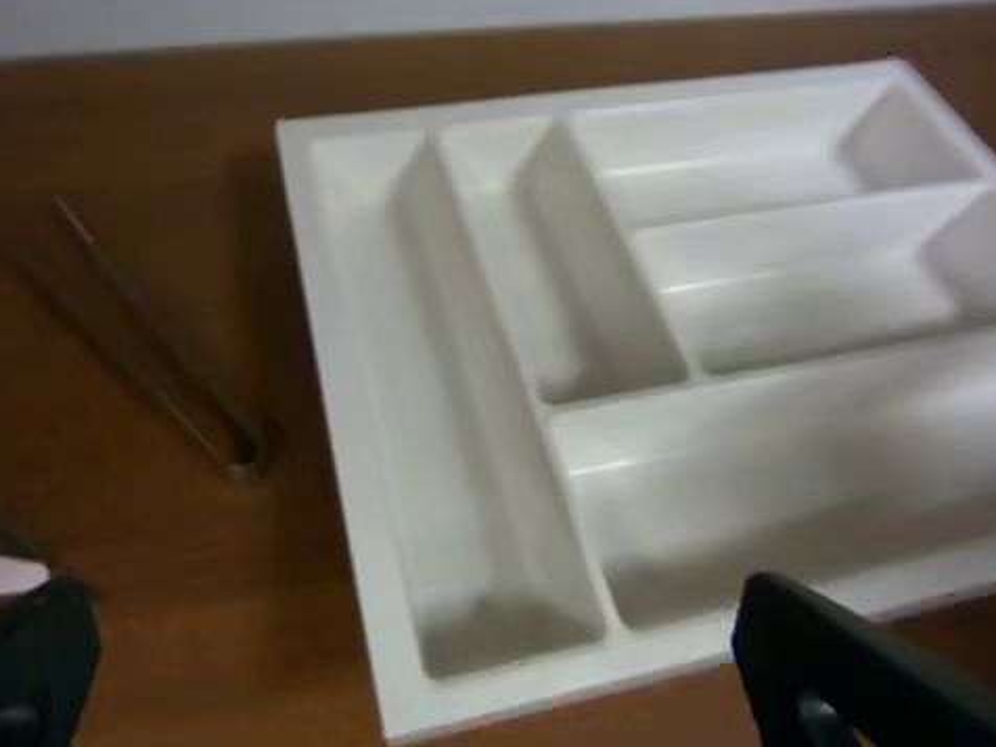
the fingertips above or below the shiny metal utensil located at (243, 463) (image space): below
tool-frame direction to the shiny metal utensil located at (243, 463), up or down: down
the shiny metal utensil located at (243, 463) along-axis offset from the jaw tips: 211 mm
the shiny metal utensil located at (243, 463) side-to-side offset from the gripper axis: 87 mm left
